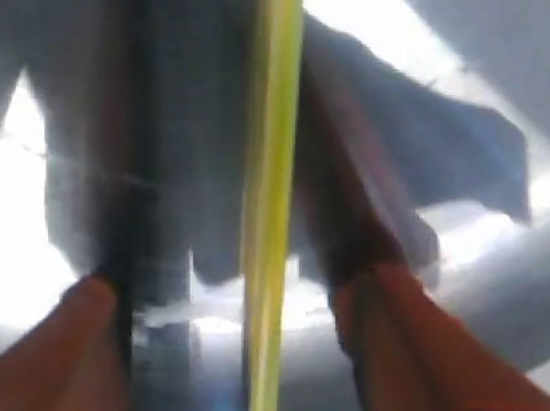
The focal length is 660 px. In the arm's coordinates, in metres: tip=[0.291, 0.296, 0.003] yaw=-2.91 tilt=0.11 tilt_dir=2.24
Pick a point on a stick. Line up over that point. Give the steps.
Stick: at (272, 181)
Going straight down, the gripper lands at: (244, 285)
Gap right in the image ≈ 0.003 m
Gap up in the image ≈ 0.029 m
Image right, in the arm's axes = (cos(yaw), sin(yaw)) = (cos(-2.91), sin(-2.91)) = (-0.973, -0.230)
Image up, in the arm's axes = (-sin(yaw), cos(yaw)) = (0.230, -0.973)
Move = gap right · image right + gap up · image up = 0.003 · (-0.973, -0.230) + 0.029 · (0.230, -0.973) = (0.004, -0.029) m
Goal = tip + move = (0.291, 0.296) + (0.004, -0.029) = (0.295, 0.267) m
Distance to move = √(0.004² + (-0.029)²) = 0.029 m
Lined up already (within 0.02 m)? 0.029 ≥ 0.02, so no
